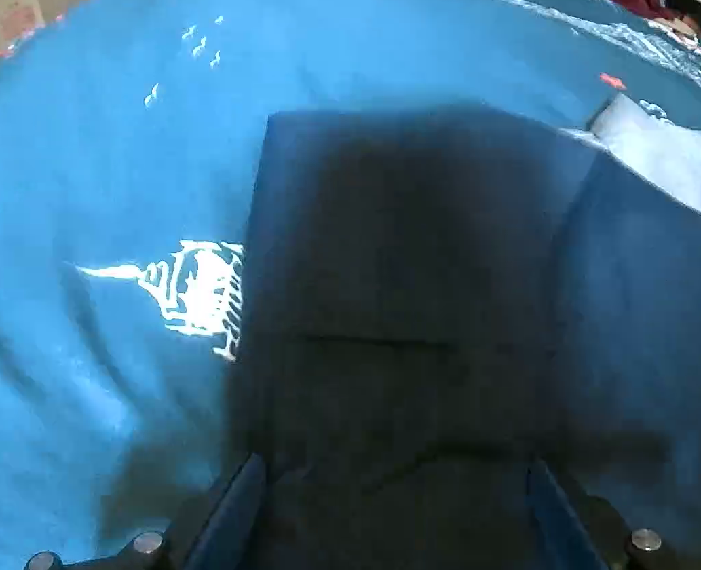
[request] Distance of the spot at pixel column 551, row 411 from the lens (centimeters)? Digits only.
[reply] 11.7
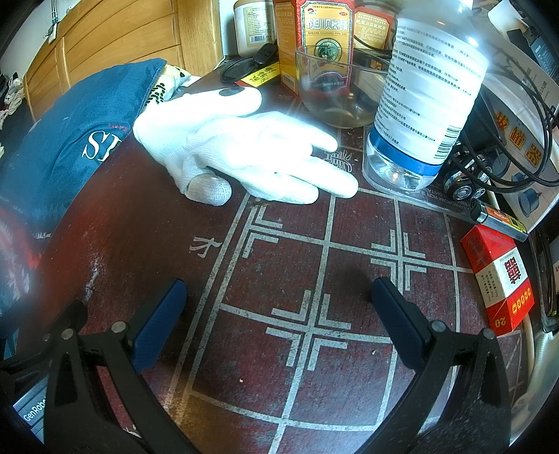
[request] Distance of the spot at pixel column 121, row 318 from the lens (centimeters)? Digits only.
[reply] 6.3
